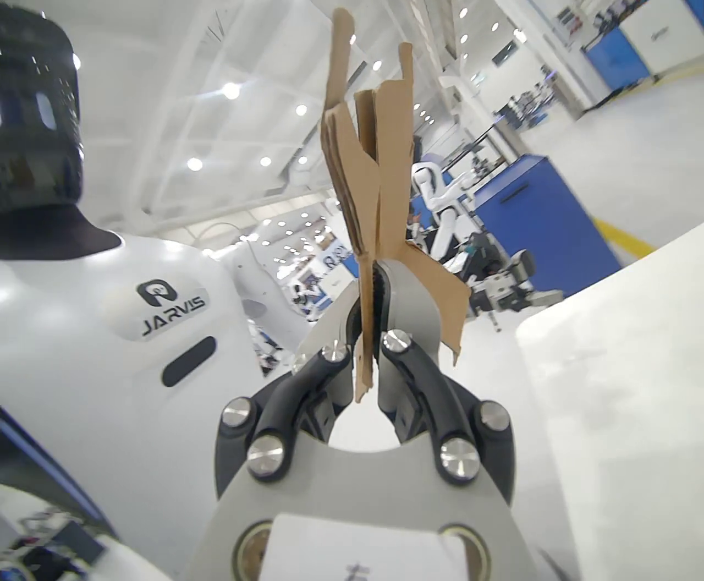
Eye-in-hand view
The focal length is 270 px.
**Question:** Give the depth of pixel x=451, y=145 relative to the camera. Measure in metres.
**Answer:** 6.36 m

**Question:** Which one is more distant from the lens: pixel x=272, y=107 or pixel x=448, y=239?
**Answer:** Pixel x=272, y=107

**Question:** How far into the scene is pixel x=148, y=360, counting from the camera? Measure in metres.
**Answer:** 0.23 m

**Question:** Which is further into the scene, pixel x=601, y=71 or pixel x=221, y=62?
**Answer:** Pixel x=601, y=71

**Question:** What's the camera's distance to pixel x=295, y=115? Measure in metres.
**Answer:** 5.44 m

